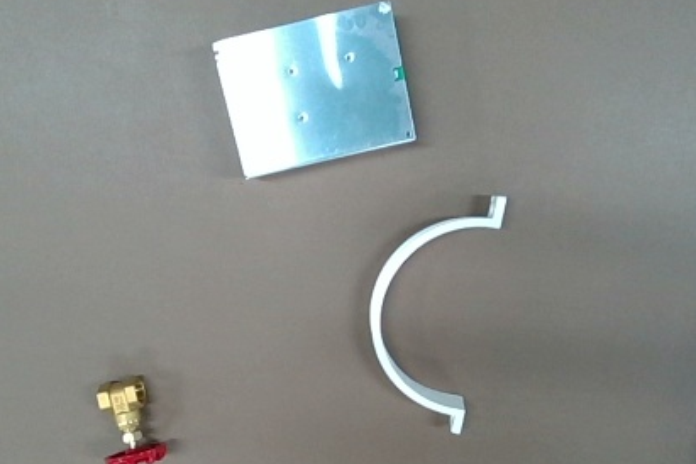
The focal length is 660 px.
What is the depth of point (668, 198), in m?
0.528
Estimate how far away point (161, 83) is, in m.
0.508
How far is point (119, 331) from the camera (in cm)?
55.8
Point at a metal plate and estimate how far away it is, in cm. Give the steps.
Pixel: (315, 90)
Edges: (228, 109), (403, 69)
Size in the image = sqrt((403 - 228)^2 + (109 - 69)^2) = 180 px
Actual size ≈ 12.9 cm
Depth = focal length * actual size / size in the image = 660 * 12.9 / 180 = 47.3 cm
